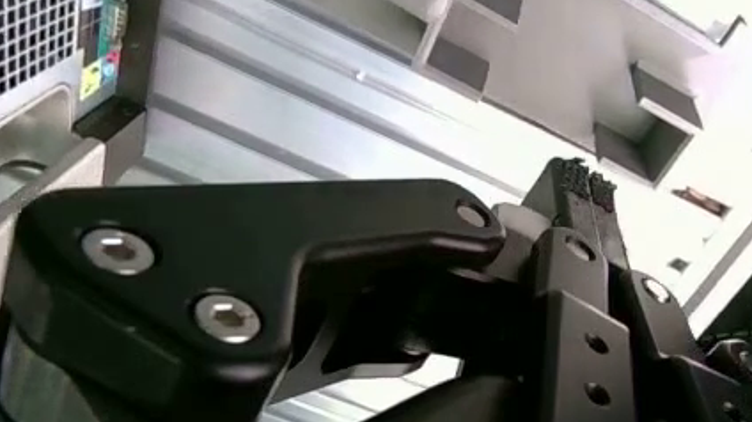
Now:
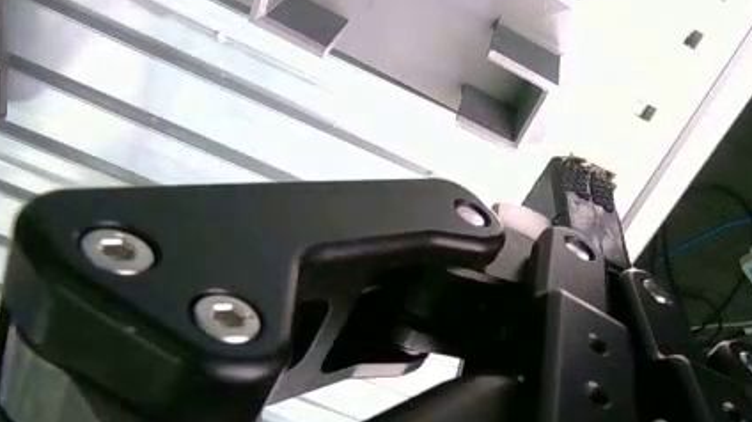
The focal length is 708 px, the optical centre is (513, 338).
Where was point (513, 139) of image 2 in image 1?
[650, 179]
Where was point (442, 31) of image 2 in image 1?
[581, 73]
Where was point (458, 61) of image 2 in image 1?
[591, 101]
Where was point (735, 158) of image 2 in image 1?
out of view
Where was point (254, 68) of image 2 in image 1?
[390, 106]
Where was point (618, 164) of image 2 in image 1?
[734, 198]
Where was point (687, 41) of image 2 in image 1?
out of view
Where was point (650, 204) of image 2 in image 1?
out of view
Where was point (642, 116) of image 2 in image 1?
out of view
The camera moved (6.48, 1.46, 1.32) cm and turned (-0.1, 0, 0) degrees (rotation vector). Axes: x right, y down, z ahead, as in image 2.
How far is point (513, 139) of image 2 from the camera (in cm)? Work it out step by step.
In image 1: (650, 179)
Lens distortion: small
Corrected for the turn = (650, 179) rotated by (0.1, 0, 0) degrees = (650, 178)
Disparity in x = 650 - 513 = 137 px
Pixels from centre = 650 - 513 = 137 px
Depth = (focal length × move right - pixels from centre × move ahead) / disparity = (708 × 6.48 - 137 × 1.32) / 137 = (4587.84 - 180.84) / 137 = 4407 / 137 = 32.2 cm
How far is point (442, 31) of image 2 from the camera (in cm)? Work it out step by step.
In image 1: (581, 73)
Lens distortion: small
Corrected for the turn = (581, 73) rotated by (0.1, 0, 0) degrees = (581, 72)
Disparity in x = 581 - 442 = 139 px
Pixels from centre = 581 - 513 = 68 px
Depth = (focal length × move right - pixels from centre × move ahead) / disparity = (708 × 6.48 - 68 × 1.32) / 139 = (4587.84 - 89.76) / 139 = 4498.08 / 139 = 32.4 cm
